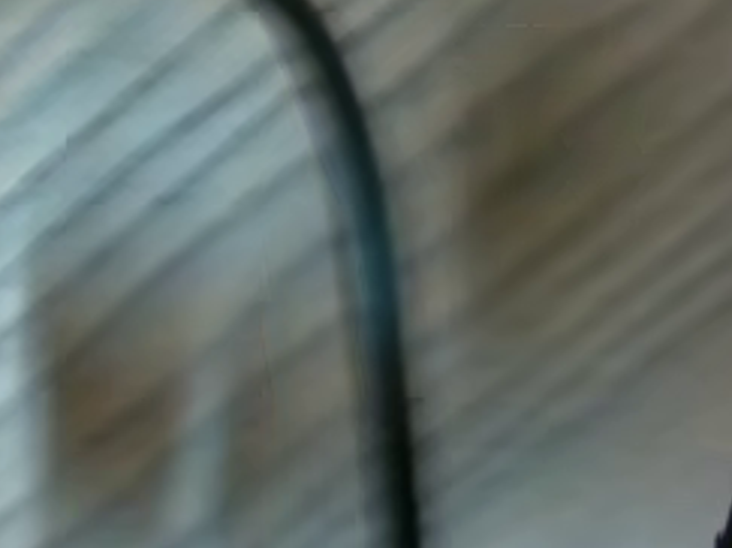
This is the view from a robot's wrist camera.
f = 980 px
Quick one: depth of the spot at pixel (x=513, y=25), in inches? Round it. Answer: 6 in
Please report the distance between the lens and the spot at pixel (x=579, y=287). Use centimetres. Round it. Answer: 15 cm
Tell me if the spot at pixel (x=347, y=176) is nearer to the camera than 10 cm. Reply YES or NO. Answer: NO
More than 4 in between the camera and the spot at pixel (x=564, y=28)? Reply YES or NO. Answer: YES
